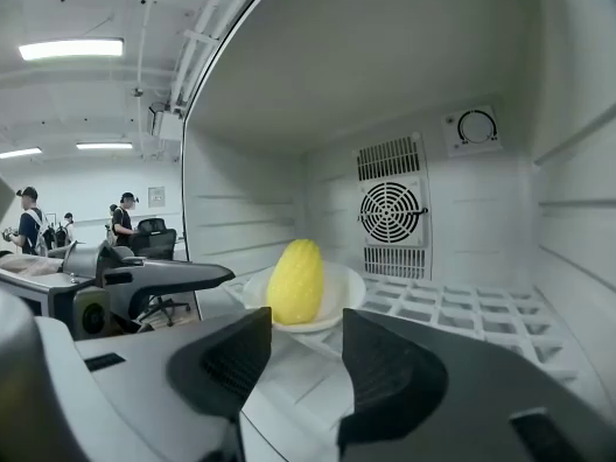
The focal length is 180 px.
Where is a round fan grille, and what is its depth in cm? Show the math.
Location: (389, 209)
Edge pixels: (389, 182), (389, 242)
Span in pixels = 242 - 182 = 60 px
Actual span: about 7.8 cm
Distance from the camera = focal length * actual span / span in pixels = 180 * 7.8 / 60 = 23.4 cm
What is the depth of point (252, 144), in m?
0.269
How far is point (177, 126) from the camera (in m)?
2.529
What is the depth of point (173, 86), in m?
1.846
